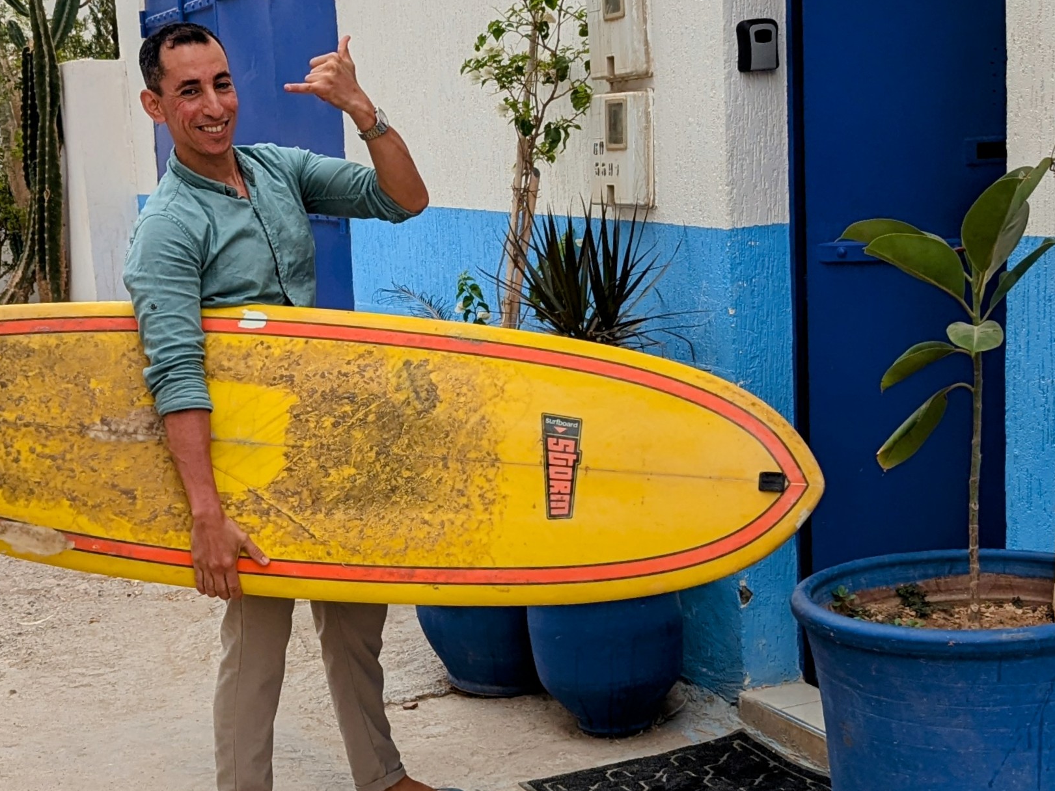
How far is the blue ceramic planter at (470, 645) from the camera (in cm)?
432.8
